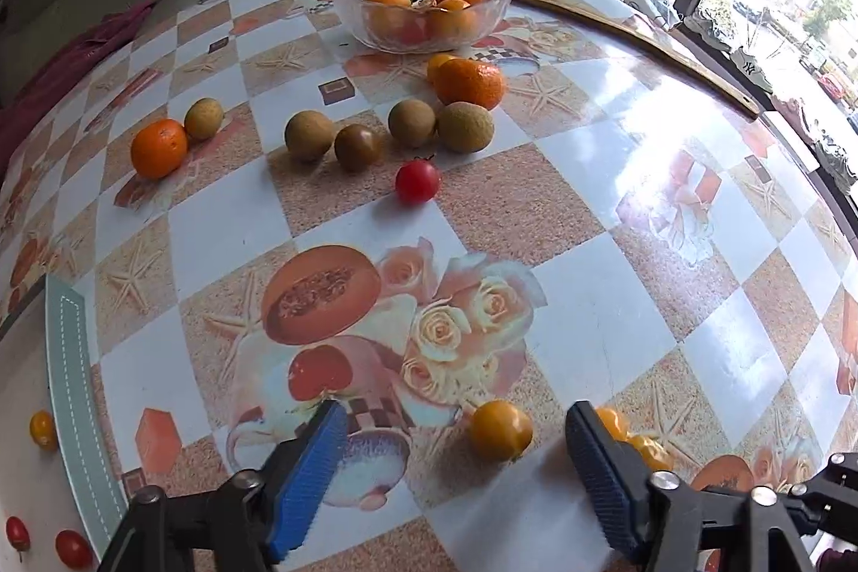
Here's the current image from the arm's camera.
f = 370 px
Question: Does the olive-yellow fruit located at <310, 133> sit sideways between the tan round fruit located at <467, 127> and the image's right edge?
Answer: no

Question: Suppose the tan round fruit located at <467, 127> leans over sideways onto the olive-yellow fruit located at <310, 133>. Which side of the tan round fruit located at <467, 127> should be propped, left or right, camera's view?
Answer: left

